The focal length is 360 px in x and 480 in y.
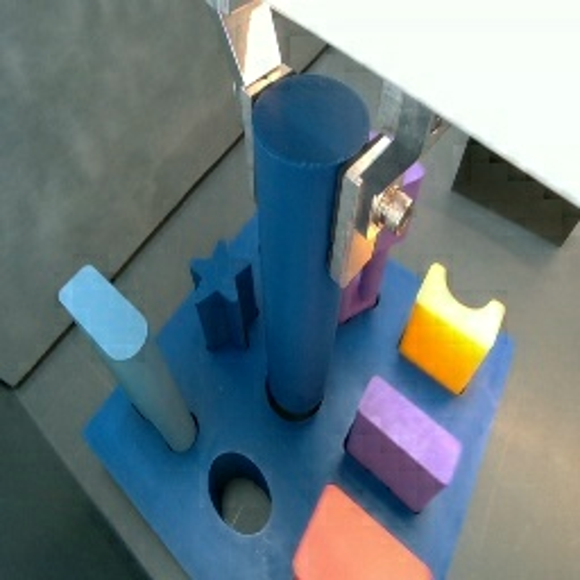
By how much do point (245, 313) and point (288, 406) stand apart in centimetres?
6.6

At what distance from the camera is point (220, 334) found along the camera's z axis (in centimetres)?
26.4

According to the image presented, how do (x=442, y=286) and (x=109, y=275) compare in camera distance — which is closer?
(x=442, y=286)

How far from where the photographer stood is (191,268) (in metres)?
0.244

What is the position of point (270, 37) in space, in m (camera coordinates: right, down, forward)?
(-0.005, -0.071, 0.131)

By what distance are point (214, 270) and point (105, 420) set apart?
0.367 ft

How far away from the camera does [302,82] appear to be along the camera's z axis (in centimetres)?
13.2

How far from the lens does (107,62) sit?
365mm

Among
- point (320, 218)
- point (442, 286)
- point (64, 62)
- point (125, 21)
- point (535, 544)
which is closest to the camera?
point (320, 218)

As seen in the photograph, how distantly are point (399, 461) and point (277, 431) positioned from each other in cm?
8.3

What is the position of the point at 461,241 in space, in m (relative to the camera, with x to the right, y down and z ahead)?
(0.190, -0.041, 0.377)

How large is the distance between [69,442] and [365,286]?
26.2cm

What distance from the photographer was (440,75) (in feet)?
0.231

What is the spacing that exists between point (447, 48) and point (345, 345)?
21.3cm

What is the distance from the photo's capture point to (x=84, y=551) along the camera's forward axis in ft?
0.730

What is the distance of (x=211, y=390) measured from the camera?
0.257m

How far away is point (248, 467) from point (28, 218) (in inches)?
10.37

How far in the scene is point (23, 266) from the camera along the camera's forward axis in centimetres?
32.0

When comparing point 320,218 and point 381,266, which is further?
point 381,266

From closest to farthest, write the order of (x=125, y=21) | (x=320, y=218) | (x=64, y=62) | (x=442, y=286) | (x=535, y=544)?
(x=320, y=218)
(x=442, y=286)
(x=535, y=544)
(x=64, y=62)
(x=125, y=21)

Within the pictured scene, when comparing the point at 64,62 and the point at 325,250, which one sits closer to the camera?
the point at 325,250

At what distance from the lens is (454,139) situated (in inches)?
17.83

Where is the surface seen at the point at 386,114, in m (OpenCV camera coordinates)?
(0.030, -0.039, 0.103)
